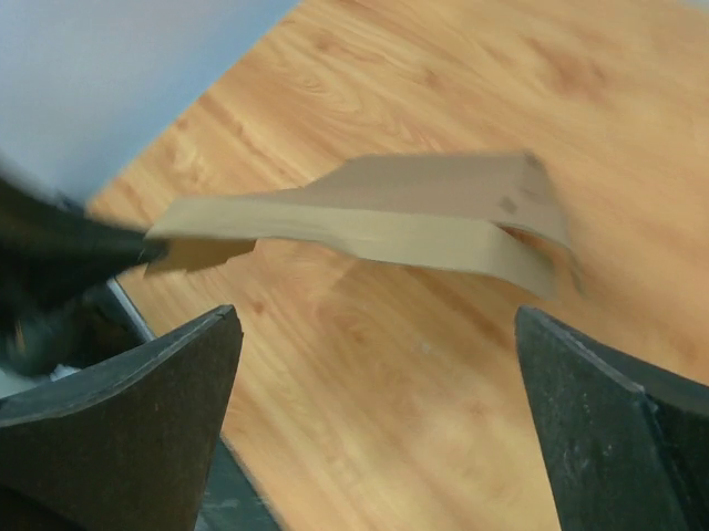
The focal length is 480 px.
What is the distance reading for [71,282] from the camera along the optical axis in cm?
27.7

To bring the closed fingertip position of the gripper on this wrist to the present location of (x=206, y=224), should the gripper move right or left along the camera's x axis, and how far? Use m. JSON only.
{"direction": "left", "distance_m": 0.087}

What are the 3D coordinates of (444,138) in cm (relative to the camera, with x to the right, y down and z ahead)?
(10.6, -14.8, 55.0)

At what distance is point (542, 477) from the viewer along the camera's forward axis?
0.390 metres

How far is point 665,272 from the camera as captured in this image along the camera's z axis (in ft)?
1.376

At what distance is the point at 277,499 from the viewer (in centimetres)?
45.2

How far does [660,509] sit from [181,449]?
9.5 cm

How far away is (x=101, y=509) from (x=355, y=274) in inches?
17.41

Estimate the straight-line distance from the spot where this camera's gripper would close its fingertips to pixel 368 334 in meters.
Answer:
0.342

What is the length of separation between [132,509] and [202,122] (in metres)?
0.674

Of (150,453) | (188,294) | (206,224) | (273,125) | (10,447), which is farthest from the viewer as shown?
(273,125)

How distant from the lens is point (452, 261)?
226 mm

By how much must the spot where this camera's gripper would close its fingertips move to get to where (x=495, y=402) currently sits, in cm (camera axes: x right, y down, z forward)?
(12.6, 10.7, 27.4)

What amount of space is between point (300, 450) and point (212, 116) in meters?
0.477

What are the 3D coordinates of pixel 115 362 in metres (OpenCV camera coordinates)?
(-0.051, 0.021, 0.104)

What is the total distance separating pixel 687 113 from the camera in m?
0.470

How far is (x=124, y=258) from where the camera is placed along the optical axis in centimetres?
29.1

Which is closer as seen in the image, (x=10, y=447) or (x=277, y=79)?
(x=10, y=447)

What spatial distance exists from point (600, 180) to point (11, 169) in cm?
76.6

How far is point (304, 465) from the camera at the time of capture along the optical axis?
17.98 inches

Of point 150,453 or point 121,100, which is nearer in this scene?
point 150,453

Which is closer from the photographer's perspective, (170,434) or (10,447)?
(10,447)

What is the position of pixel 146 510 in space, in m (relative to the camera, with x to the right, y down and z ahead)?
(-0.040, 0.048, 0.094)

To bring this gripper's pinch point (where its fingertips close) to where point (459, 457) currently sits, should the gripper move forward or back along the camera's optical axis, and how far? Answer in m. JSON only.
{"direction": "forward", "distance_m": 0.267}

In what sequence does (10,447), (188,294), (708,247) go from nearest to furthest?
(10,447), (708,247), (188,294)

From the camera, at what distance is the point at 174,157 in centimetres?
67.7

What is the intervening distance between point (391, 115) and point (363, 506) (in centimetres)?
43.6
